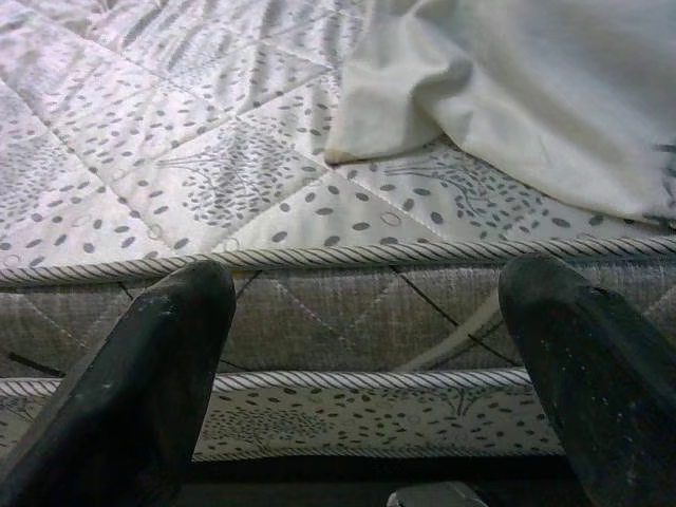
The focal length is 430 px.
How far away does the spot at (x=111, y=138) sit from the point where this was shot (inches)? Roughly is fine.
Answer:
That's 12 in.
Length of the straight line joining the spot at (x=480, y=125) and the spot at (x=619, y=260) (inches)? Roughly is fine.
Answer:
That's roughly 4 in.
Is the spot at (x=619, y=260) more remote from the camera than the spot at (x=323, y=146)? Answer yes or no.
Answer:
no
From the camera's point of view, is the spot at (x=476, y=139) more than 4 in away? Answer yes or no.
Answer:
yes
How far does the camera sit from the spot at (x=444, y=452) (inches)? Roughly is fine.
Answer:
It's roughly 12 in from the lens.
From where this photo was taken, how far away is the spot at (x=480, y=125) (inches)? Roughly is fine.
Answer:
That's 9 in.
